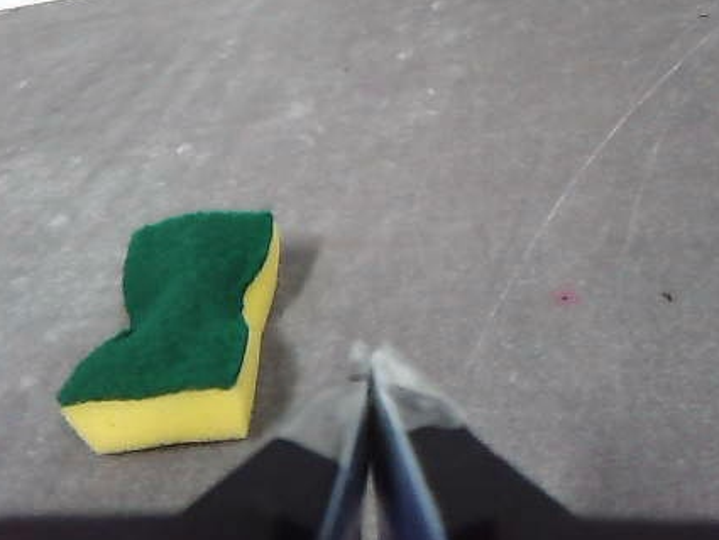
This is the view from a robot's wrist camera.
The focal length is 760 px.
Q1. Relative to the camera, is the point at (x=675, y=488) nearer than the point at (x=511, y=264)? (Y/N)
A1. Y.

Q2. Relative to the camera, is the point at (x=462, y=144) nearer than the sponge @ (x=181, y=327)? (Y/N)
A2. N.

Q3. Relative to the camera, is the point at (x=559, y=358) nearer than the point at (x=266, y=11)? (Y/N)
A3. Y.

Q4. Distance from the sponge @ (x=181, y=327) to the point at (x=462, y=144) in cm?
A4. 19.0

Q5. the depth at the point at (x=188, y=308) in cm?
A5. 29.1

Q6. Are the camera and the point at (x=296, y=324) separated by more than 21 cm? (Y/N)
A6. Y.

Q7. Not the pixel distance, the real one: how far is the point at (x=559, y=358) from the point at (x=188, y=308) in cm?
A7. 13.8

